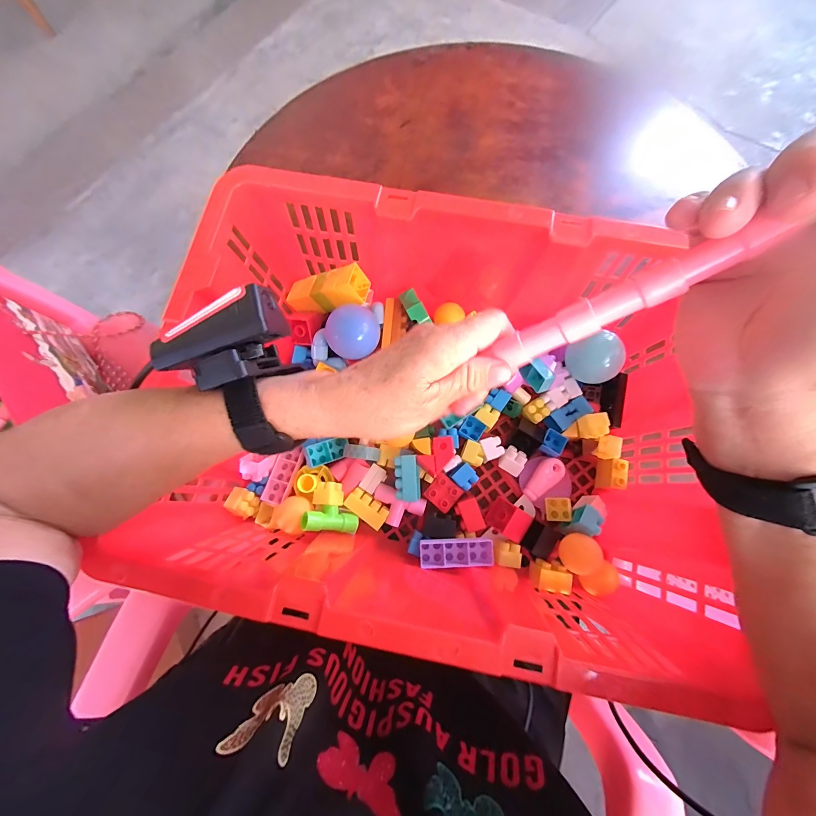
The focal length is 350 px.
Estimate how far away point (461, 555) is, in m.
0.338
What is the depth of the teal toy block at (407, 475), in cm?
36.3
